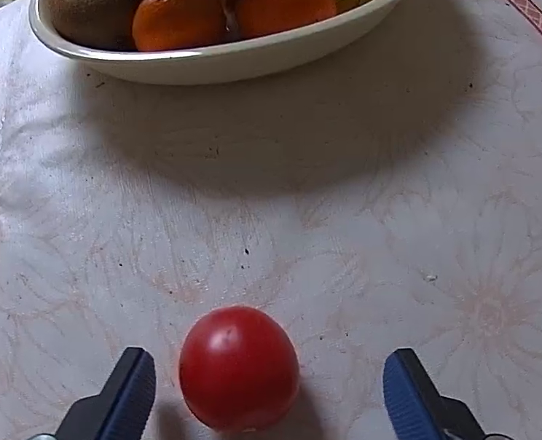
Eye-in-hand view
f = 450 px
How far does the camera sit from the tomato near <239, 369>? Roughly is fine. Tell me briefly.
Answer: Roughly 99 mm from the viewpoint.
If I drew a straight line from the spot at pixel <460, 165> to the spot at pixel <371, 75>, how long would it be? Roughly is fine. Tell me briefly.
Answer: 53 mm
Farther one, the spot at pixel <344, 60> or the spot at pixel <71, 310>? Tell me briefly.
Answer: The spot at pixel <344, 60>, I'd say.
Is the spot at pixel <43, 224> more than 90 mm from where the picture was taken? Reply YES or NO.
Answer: YES.
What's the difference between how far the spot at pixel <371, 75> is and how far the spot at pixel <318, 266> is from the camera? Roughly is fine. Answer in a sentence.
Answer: Depth difference is 37 mm.
